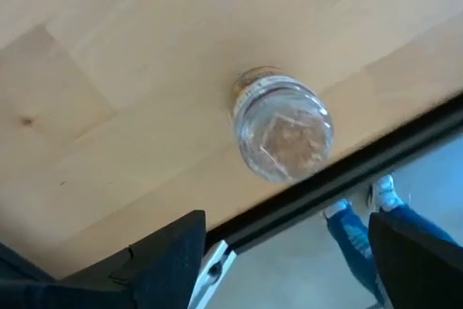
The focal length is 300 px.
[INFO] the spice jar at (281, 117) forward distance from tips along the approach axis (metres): 0.017
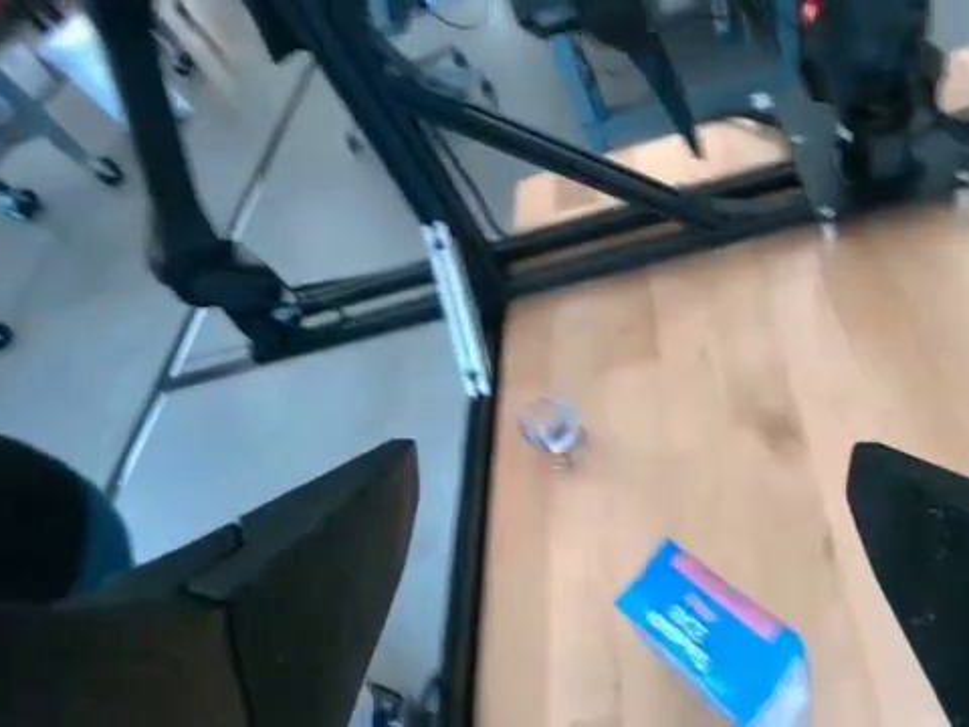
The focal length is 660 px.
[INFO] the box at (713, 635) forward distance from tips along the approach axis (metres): 0.120
